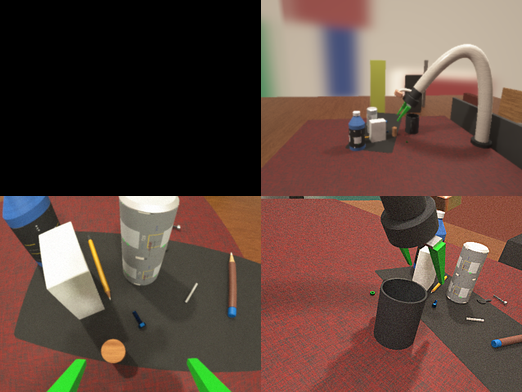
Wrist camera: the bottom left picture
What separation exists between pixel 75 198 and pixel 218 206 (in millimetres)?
1971

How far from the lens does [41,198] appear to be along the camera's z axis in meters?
0.15

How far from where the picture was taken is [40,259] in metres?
0.22

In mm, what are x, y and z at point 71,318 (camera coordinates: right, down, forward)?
(-82, 34, 210)

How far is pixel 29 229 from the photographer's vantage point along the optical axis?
0.16 metres

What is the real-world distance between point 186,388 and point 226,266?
8.43 inches

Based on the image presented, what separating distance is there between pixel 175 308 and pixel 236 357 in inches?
4.85

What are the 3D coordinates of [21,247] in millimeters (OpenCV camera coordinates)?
(-221, -97, 265)

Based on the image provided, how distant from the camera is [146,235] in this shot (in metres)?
0.14

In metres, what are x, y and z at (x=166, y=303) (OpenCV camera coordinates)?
(0.050, 0.014, 0.221)

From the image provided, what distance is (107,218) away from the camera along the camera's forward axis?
291 mm

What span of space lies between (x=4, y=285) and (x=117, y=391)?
0.26 m

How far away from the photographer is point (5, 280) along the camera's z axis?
0.771 feet

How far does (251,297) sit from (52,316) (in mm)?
329

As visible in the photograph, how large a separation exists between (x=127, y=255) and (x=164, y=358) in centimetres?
13.5

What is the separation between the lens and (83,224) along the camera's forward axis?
0.28 meters

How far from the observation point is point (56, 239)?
5.52 inches

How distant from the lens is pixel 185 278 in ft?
0.78
